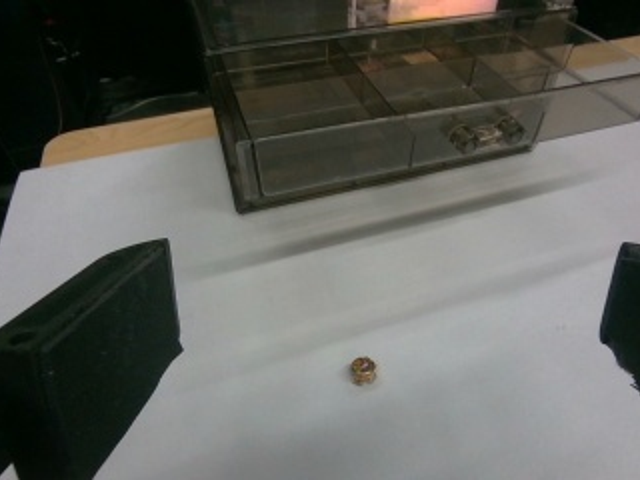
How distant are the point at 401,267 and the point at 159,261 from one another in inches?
7.31

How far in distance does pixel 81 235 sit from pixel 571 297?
0.298 metres

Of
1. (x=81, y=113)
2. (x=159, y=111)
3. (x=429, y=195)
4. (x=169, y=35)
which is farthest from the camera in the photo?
(x=159, y=111)

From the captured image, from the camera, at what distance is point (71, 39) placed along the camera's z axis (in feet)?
5.268

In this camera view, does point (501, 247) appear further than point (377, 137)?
Yes

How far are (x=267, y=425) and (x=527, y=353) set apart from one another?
12.8cm

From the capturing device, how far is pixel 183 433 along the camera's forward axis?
7.42 inches

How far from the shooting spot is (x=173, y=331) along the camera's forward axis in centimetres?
8.8

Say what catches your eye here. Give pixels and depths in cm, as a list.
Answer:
- small metal knob [485, 135]: 19.9 cm

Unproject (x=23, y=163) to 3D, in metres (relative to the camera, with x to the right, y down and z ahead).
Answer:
(-0.884, -0.230, 1.338)

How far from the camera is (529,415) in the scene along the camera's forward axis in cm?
18.5

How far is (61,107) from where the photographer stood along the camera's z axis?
127.6 cm

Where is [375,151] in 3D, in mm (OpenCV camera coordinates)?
(25, -40, 194)

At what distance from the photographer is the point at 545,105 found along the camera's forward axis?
0.203 m

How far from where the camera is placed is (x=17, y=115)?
1.251 metres

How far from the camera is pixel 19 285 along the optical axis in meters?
0.257

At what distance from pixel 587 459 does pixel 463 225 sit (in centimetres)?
14.7

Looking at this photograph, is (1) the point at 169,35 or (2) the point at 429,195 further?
(1) the point at 169,35
